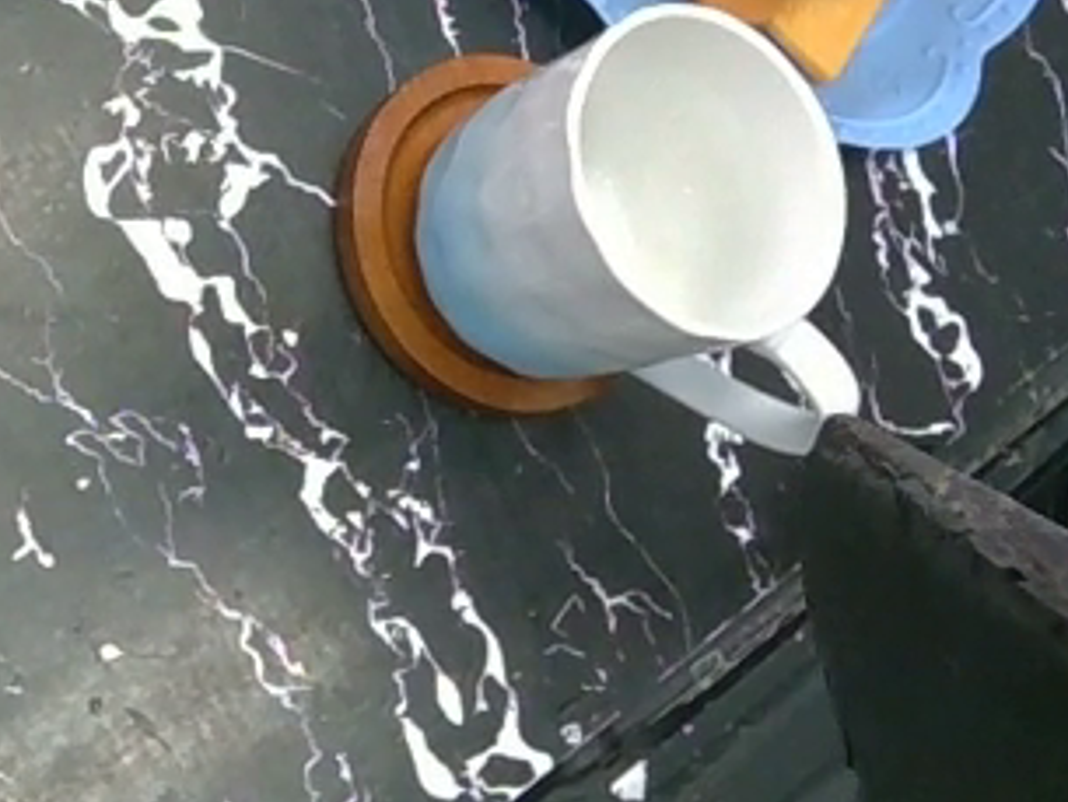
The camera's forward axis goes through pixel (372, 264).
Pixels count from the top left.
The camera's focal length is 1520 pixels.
camera frame is x right, y down, z forward. where is the mug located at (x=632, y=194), in inches?
(2.6, -0.7, 15.3)
